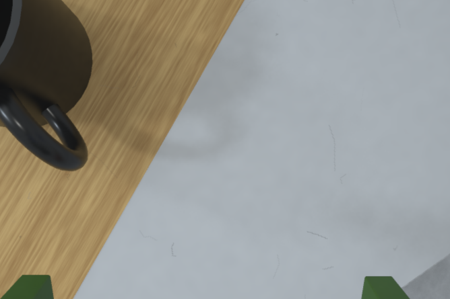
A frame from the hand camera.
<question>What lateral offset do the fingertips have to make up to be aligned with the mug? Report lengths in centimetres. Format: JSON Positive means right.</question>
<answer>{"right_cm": -7}</answer>
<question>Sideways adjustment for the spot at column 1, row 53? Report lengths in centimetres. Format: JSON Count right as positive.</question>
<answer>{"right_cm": -7}</answer>
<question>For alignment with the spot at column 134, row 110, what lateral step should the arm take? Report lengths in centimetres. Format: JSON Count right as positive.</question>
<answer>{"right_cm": -5}</answer>
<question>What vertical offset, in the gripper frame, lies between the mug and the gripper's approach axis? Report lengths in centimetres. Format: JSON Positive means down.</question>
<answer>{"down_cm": -6}</answer>
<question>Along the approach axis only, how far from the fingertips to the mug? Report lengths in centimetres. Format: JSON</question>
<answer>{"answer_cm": 5}</answer>
